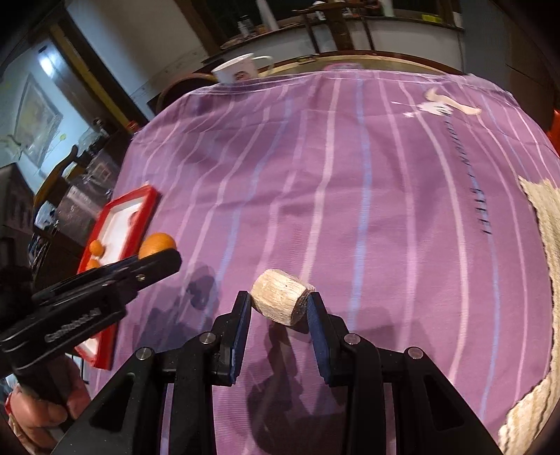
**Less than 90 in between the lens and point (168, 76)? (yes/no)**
Yes.

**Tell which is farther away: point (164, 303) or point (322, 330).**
Point (164, 303).

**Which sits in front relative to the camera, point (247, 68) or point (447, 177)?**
Point (447, 177).

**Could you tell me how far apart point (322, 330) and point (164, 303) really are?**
Approx. 7.6 in.

